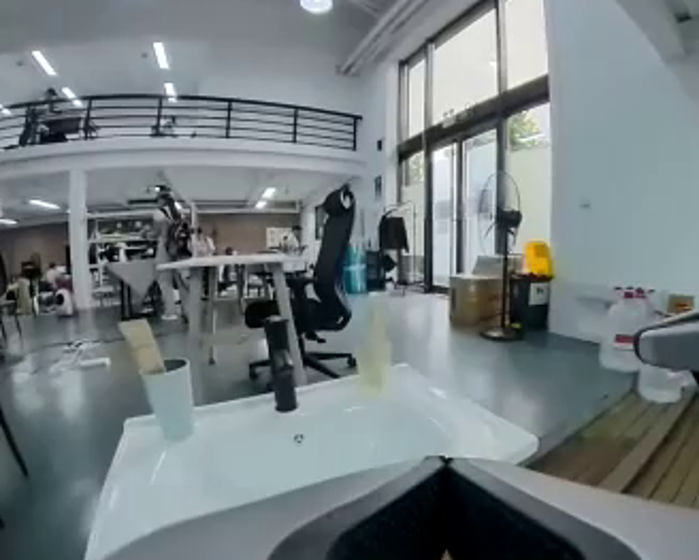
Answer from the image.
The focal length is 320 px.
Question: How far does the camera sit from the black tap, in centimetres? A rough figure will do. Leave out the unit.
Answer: 55

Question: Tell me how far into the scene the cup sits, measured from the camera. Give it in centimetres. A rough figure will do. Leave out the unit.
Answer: 47

